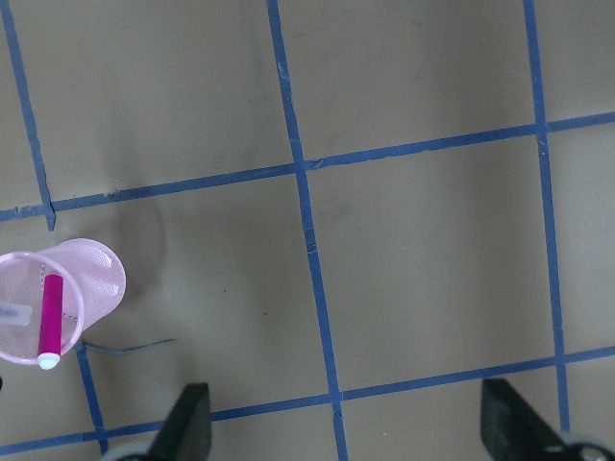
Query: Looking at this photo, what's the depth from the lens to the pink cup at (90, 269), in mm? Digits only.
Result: 385
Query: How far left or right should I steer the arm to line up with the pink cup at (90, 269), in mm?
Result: left by 201
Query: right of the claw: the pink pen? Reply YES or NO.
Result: NO.
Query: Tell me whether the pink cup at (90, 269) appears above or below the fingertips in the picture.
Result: Above.
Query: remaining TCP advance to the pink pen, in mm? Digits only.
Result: 182
